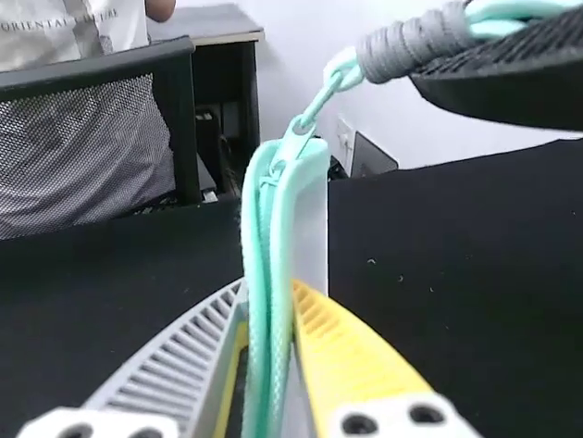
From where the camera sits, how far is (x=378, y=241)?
1.599ft

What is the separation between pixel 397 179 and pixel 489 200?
0.122 meters

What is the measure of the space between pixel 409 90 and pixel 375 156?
260mm

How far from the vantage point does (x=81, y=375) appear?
33.9cm

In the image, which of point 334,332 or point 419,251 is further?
point 419,251

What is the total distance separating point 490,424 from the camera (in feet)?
1.014

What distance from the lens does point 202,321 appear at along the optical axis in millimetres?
106

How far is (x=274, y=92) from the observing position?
1479 millimetres

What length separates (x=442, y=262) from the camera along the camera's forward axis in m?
0.456

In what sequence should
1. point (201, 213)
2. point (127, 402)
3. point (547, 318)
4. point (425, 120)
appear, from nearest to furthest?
point (127, 402)
point (547, 318)
point (201, 213)
point (425, 120)

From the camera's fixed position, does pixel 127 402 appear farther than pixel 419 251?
No

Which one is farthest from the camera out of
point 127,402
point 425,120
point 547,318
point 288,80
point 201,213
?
point 288,80

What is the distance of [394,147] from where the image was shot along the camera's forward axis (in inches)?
49.94

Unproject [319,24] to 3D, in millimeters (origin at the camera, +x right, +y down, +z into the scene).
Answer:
(92, -637, 1380)

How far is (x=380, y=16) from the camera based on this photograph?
121.8 cm

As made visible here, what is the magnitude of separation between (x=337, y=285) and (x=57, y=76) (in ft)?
1.306

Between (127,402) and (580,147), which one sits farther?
(580,147)

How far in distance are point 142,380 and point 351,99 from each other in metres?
1.448

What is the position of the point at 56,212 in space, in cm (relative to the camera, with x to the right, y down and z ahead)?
(-33.5, -0.9, 59.7)

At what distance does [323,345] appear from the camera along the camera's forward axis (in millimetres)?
98

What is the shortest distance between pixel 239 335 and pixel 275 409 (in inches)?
0.83

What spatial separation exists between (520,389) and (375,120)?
3.630ft

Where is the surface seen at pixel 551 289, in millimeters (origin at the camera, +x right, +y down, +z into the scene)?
(258, 70, 425)
